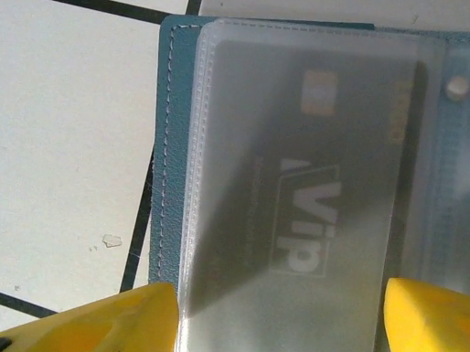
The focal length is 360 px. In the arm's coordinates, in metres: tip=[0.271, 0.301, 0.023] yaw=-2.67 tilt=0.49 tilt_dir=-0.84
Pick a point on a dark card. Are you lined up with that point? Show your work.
Dark card: pixel (317, 182)
Going straight down, the gripper lands at: (279, 300)
Error right in the image: about 0.010 m
Error up in the image: about 0.031 m
Image right, in the arm's axes = (cos(yaw), sin(yaw)) = (cos(-2.67), sin(-2.67)) = (-0.891, -0.454)
Image up, in the arm's axes = (-sin(yaw), cos(yaw)) = (0.454, -0.891)
Move = error right * image right + error up * image up = 0.010 * (-0.891, -0.454) + 0.031 * (0.454, -0.891) = (0.005, -0.032) m
Goal = tip + move = (0.271, 0.301) + (0.005, -0.032) = (0.276, 0.269) m
Length of the move = sqrt(0.005^2 + (-0.032)^2) = 0.032 m
Lined up (within 0.02 m)? 0.032 >= 0.02, so no
